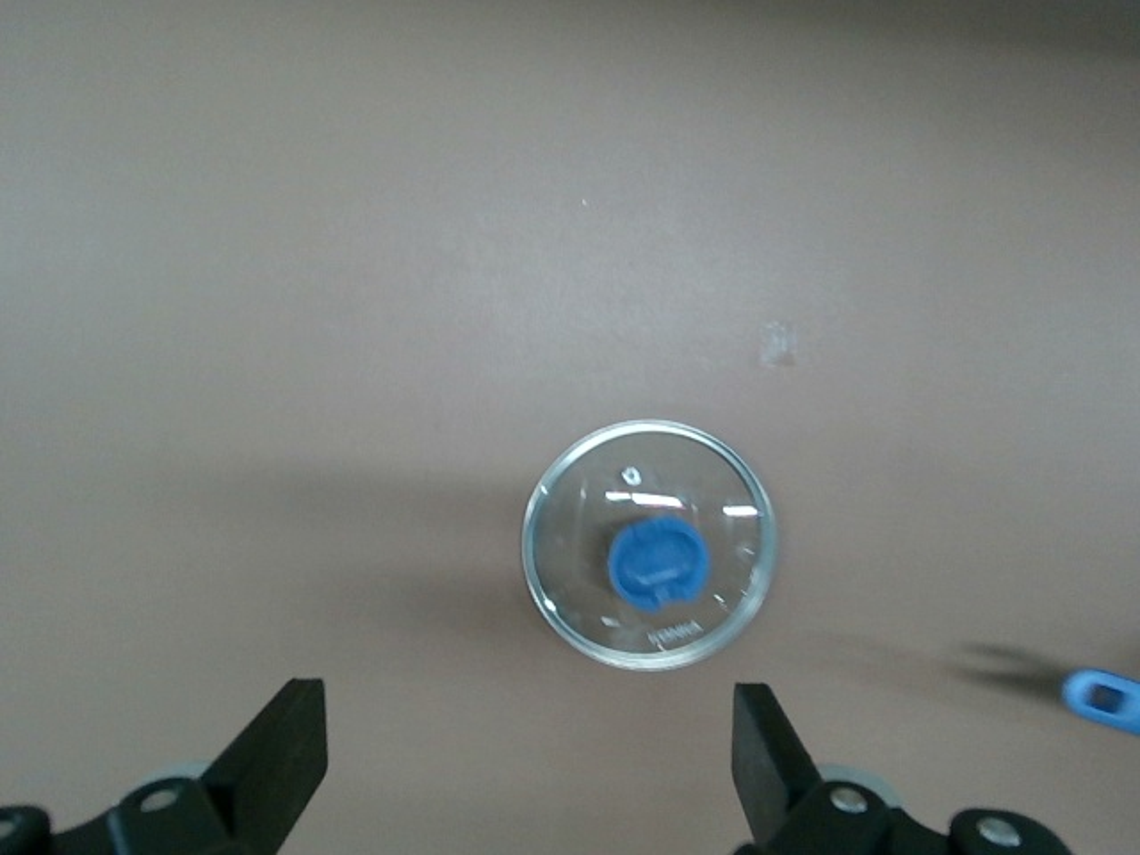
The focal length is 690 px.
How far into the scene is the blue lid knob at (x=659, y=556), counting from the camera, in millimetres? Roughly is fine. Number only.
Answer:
424
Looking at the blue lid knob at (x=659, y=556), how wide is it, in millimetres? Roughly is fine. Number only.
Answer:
61
